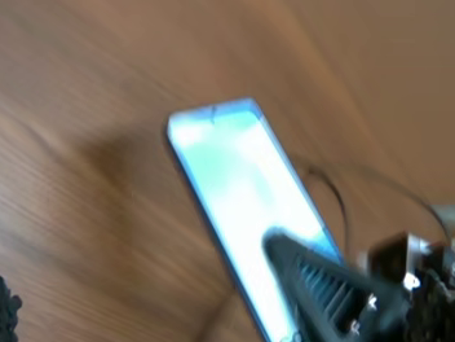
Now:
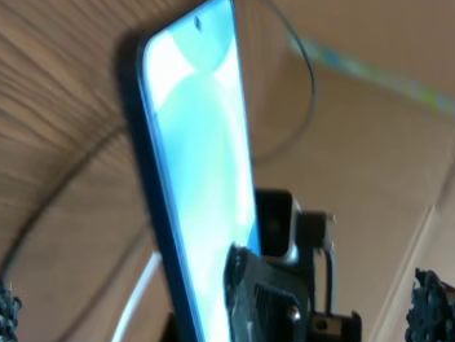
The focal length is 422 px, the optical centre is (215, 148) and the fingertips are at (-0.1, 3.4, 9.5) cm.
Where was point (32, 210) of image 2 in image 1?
out of view
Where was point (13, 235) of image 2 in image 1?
out of view
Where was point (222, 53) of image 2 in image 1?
[240, 132]
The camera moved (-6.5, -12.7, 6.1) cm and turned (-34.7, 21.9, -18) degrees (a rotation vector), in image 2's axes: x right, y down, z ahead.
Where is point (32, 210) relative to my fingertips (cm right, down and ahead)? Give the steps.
Match in image 1: out of view, so can't triangulate
Depth by eye ~ 28.1 cm
Right of the camera = (x - centre x) * depth / focal length = (32 - 215) * 28.1 / 422 = -12.2 cm
Down from the camera = (y - centre y) * depth / focal length = (210 - 148) * 28.1 / 422 = 4.1 cm
Offset = (right, down, depth) - fingertips = (-12.2, 4.1, 28.1) - (-0.1, 3.4, 9.5) = (-12.1, 0.7, 18.6) cm
Between the fingers? no
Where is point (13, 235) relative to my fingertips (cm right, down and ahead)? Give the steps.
Match in image 1: out of view, so can't triangulate
Depth by eye ~ 27.1 cm
Right of the camera = (x - centre x) * depth / focal length = (13 - 215) * 27.1 / 422 = -13.0 cm
Down from the camera = (y - centre y) * depth / focal length = (235 - 148) * 27.1 / 422 = 5.6 cm
Offset = (right, down, depth) - fingertips = (-13.0, 5.6, 27.1) - (-0.1, 3.4, 9.5) = (-12.9, 2.2, 17.6) cm
Between the fingers? no
